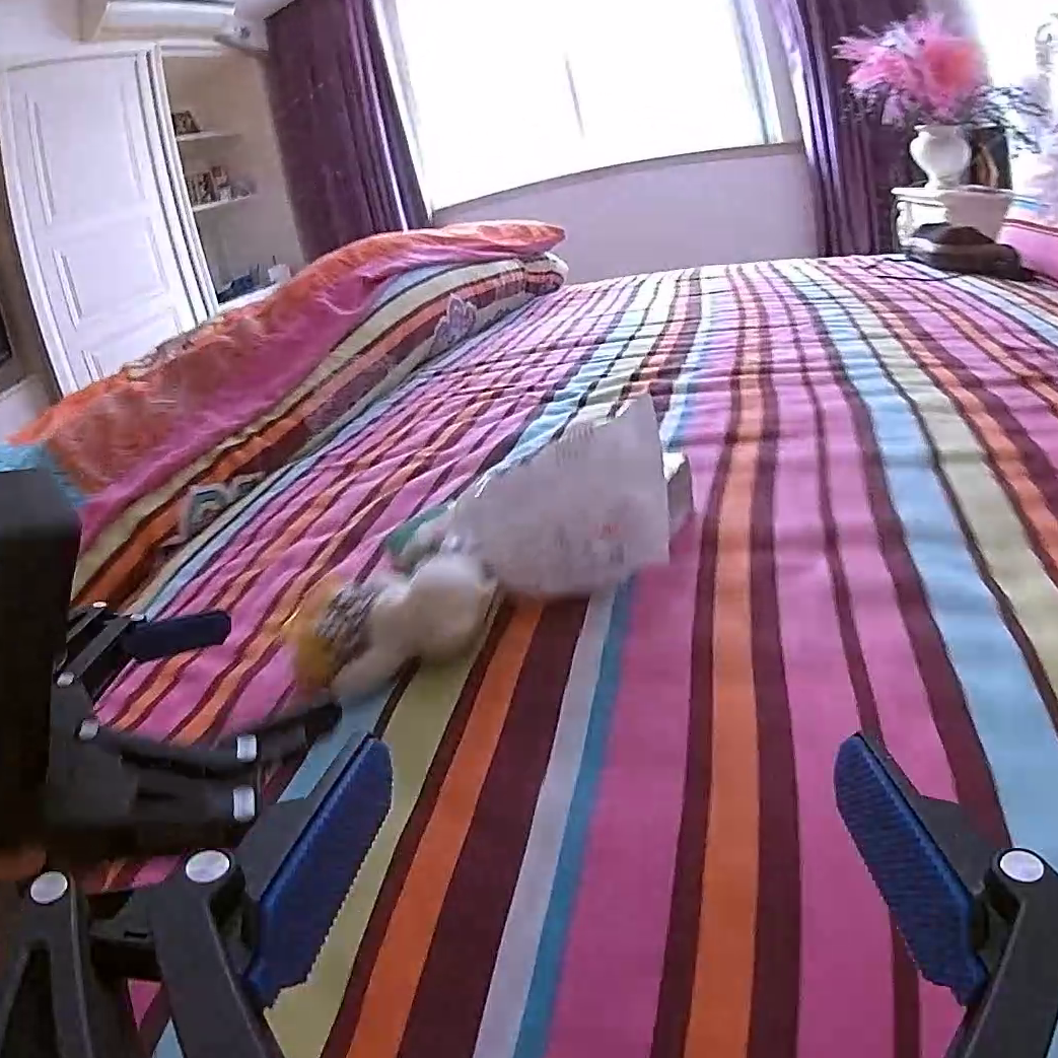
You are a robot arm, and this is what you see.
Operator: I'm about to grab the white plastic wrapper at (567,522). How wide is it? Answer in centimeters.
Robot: ~9.6 cm
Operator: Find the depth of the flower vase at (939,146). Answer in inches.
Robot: ~51.4 in
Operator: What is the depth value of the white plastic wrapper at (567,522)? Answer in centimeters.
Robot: ~28.9 cm
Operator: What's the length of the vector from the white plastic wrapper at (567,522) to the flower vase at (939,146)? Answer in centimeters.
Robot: ~184.5 cm
